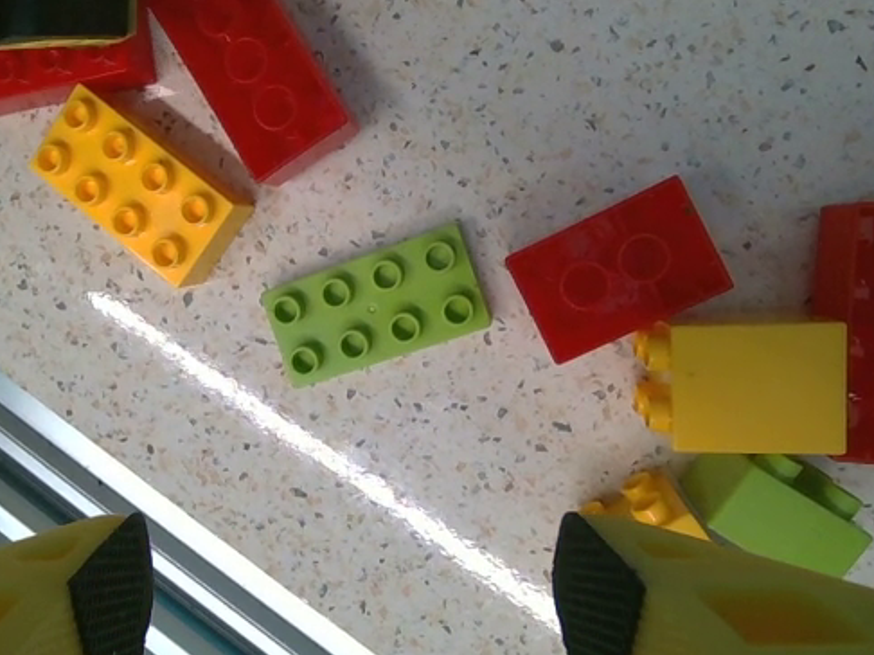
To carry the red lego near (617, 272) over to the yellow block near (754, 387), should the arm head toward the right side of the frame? yes
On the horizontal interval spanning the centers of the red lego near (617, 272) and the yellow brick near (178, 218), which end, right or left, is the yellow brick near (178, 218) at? left
